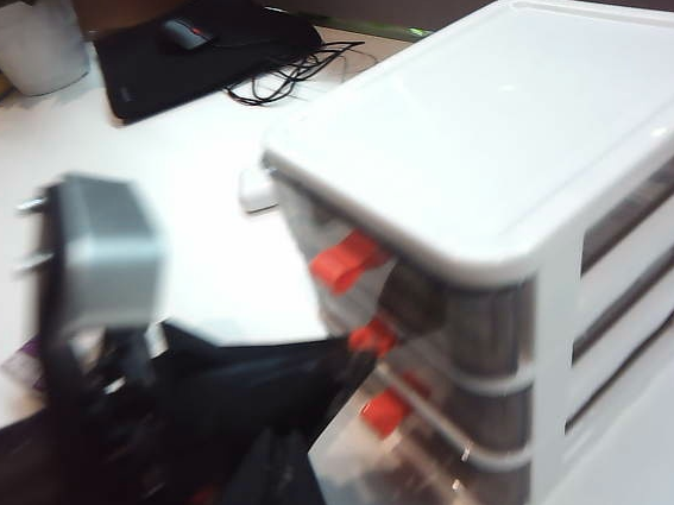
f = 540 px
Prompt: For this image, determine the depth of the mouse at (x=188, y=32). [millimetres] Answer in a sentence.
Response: Seen from the camera, the mouse at (x=188, y=32) lies at a depth of 777 millimeters.

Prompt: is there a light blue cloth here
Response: no

